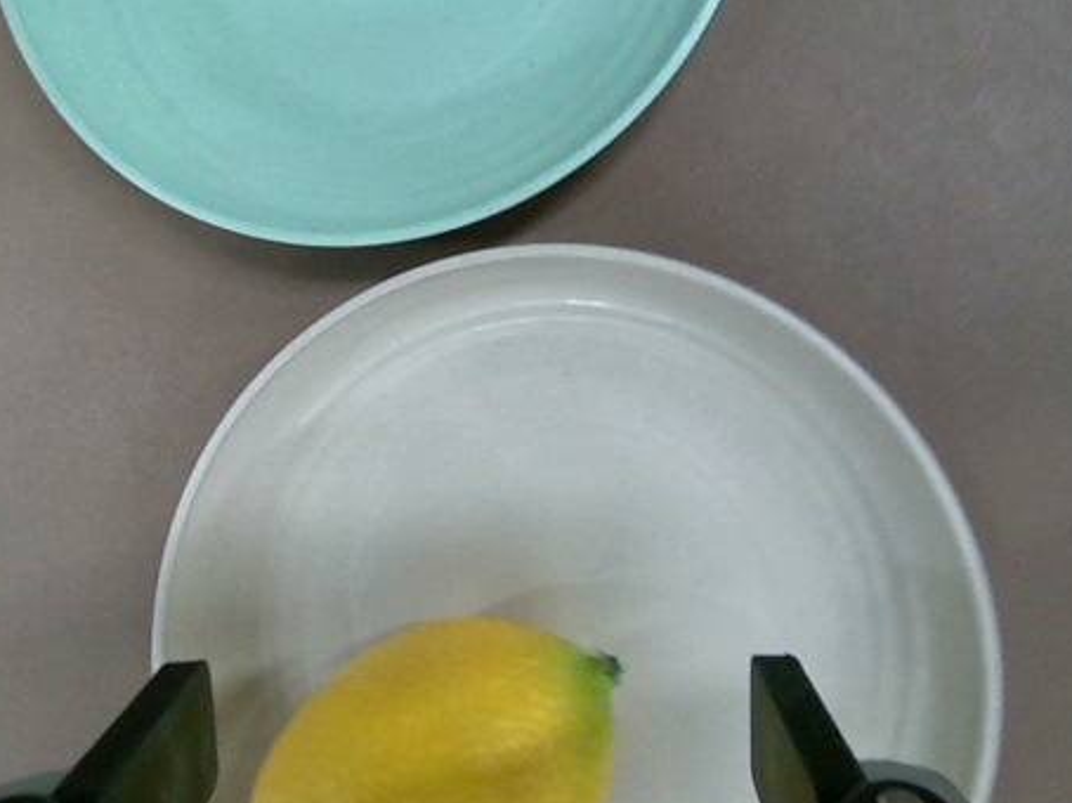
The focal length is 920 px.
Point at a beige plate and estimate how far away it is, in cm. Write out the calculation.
Location: (586, 431)
Opposite edges: (159, 571), (985, 571)
Apparent size = 985 - 159 = 826 px
Real size ≈ 19.1 cm
Distance = focal length · real size / apparent size = 920 · 19.1 / 826 = 21.3 cm
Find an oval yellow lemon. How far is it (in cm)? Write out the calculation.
Location: (440, 771)
Opposite edges: (265, 758), (610, 758)
Apparent size = 610 - 265 = 345 px
Real size ≈ 7.1 cm
Distance = focal length · real size / apparent size = 920 · 7.1 / 345 = 18.9 cm
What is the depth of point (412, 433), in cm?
23.2
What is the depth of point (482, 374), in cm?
22.9
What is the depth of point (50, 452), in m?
0.257
